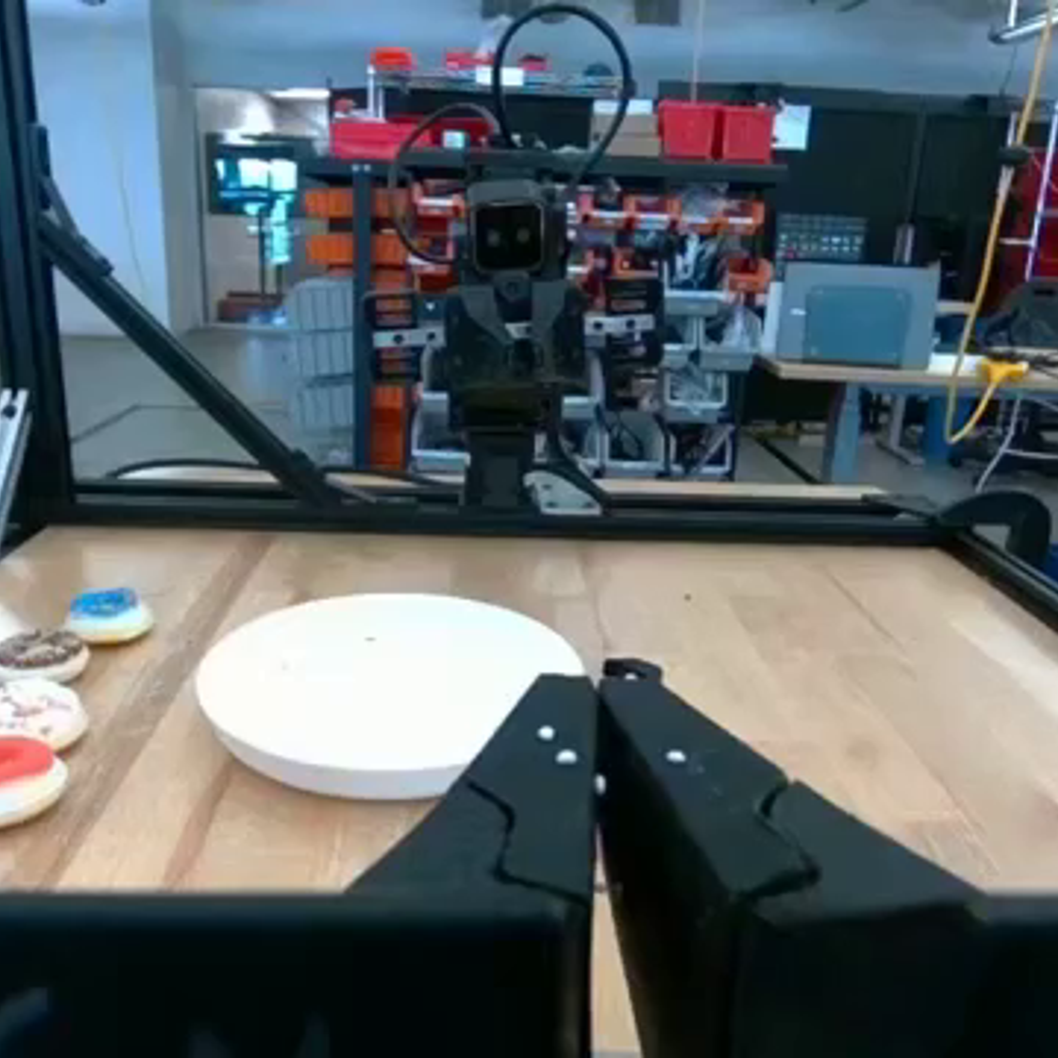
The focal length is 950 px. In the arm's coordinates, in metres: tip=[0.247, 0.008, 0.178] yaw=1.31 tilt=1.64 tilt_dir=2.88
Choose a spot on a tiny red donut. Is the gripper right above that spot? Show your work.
Tiny red donut: pixel (13, 759)
Where the gripper would land: below the picture
Offset right in the picture ≈ -0.211 m
Offset up in the picture ≈ 0.254 m
Picture right, in the arm's axes = (cos(yaw), sin(yaw)) = (cos(1.31), sin(1.31)) = (0.258, 0.966)
Picture up, in the arm's axes = (-sin(yaw), cos(yaw)) = (-0.966, 0.258)
Move = offset right × picture right + offset up × picture up = -0.211 × (0.258, 0.966) + 0.254 × (-0.966, 0.258) = (-0.300, -0.138) m
New position = tip + move = (0.247, 0.008) + (-0.300, -0.138) = (-0.053, -0.130) m
Distance to move = √((-0.300)² + (-0.138)²) = 0.330 m
Lined up (within 0.02 m)? 0.330 ≥ 0.02, so no
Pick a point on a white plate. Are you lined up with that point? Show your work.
White plate: pixel (360, 689)
Where the gripper would land: below the picture
Offset right in the picture ≈ -0.080 m
Offset up in the picture ≈ 0.361 m
Picture right, in the arm's axes = (cos(yaw), sin(yaw)) = (cos(1.31), sin(1.31)) = (0.258, 0.966)
Picture up, in the arm's axes = (-sin(yaw), cos(yaw)) = (-0.966, 0.258)
Move = offset right × picture right + offset up × picture up = -0.080 × (0.258, 0.966) + 0.361 × (-0.966, 0.258) = (-0.369, 0.016) m
New position = tip + move = (0.247, 0.008) + (-0.369, 0.016) = (-0.122, 0.024) m
Distance to move = √((-0.369)² + 0.016²) = 0.369 m
Lined up (within 0.02 m)? 0.369 ≥ 0.02, so no
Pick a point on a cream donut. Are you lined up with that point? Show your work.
Cream donut: pixel (33, 706)
Where the gripper would land: below the picture
Offset right in the picture ≈ -0.227 m
Offset up in the picture ≈ 0.306 m
Picture right, in the arm's axes = (cos(yaw), sin(yaw)) = (cos(1.31), sin(1.31)) = (0.258, 0.966)
Picture up, in the arm's axes = (-sin(yaw), cos(yaw)) = (-0.966, 0.258)
Move = offset right × picture right + offset up × picture up = -0.227 × (0.258, 0.966) + 0.306 × (-0.966, 0.258) = (-0.354, -0.140) m
New position = tip + move = (0.247, 0.008) + (-0.354, -0.140) = (-0.107, -0.132) m
Distance to move = √((-0.354)² + (-0.140)²) = 0.381 m
Lined up (within 0.02 m)? 0.381 ≥ 0.02, so no
